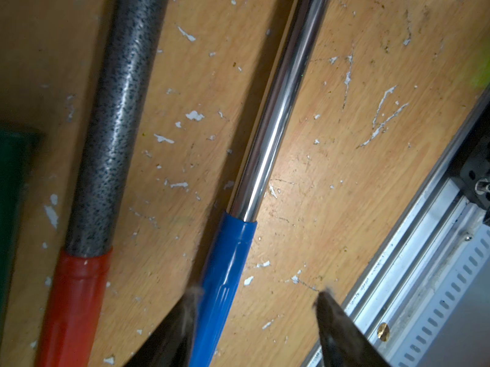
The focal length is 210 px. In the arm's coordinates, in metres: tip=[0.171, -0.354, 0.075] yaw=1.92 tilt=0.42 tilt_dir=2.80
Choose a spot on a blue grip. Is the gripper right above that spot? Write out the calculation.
Blue grip: at (233, 239)
Going straight down, the gripper lands at: (231, 254)
Offset right in the image ≈ 0.002 m
Offset up in the image ≈ 0.010 m
Image right, in the arm's axes = (cos(yaw), sin(yaw)) = (cos(1.92), sin(1.92)) = (-0.342, 0.940)
Image up, in the arm's axes = (-sin(yaw), cos(yaw)) = (-0.940, -0.342)
Move = offset right × image right + offset up × image up = 0.002 × (-0.342, 0.940) + 0.010 × (-0.940, -0.342) = (-0.010, -0.002) m
New position = tip + move = (0.171, -0.354) + (-0.010, -0.002) = (0.161, -0.356) m
Distance to move = √((-0.010)² + (-0.002)²) = 0.010 m
Lined up (within 0.02 m)? 0.010 < 0.02, so yes
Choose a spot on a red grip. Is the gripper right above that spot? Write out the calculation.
Red grip: at (74, 306)
Going straight down, the gripper lands at: (231, 254)
Offset right in the image ≈ -0.090 m
Offset up in the image ≈ -0.015 m
Image right, in the arm's axes = (cos(yaw), sin(yaw)) = (cos(1.92), sin(1.92)) = (-0.342, 0.940)
Image up, in the arm's axes = (-sin(yaw), cos(yaw)) = (-0.940, -0.342)
Move = offset right × image right + offset up × image up = -0.090 × (-0.342, 0.940) + (-0.015) × (-0.940, -0.342) = (0.045, -0.079) m
New position = tip + move = (0.171, -0.354) + (0.045, -0.079) = (0.216, -0.433) m
Distance to move = √(0.045² + (-0.079)²) = 0.091 m
Lined up (within 0.02 m)? 0.091 ≥ 0.02, so no
